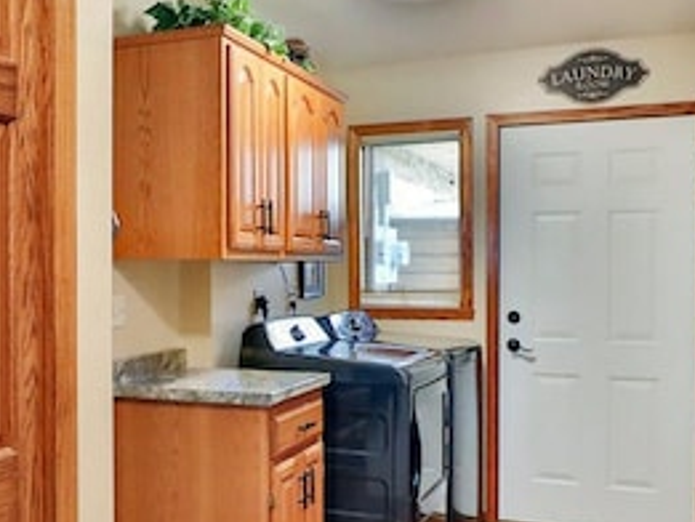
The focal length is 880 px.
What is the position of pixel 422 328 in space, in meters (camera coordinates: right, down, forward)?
(0.36, 0.34, 4.47)

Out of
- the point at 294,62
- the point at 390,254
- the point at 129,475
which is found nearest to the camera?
the point at 129,475

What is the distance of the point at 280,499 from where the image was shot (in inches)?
109

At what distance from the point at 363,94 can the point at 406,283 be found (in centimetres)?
100

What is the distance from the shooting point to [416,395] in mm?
3284

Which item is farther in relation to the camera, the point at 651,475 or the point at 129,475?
the point at 651,475

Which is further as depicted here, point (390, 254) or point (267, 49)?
point (390, 254)

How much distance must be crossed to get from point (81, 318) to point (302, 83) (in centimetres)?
215

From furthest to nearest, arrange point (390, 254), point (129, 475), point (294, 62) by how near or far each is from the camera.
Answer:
point (390, 254) → point (294, 62) → point (129, 475)

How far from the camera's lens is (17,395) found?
4.68 ft

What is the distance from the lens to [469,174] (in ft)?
14.5

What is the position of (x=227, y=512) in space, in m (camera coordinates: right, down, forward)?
(-0.38, 0.79, 2.71)

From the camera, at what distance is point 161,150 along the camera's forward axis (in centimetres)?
295

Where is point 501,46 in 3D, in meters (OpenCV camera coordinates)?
(0.71, -1.01, 4.32)

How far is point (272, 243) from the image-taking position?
10.5ft

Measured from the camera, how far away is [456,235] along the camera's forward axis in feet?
14.6

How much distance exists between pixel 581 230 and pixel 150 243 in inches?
88.2

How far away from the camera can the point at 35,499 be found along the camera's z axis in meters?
1.47

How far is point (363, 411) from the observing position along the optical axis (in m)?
3.16

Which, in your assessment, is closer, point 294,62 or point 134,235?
point 134,235

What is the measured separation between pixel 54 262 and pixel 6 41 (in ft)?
1.25

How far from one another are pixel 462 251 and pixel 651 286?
2.84ft

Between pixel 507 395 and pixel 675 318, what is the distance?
0.83 meters
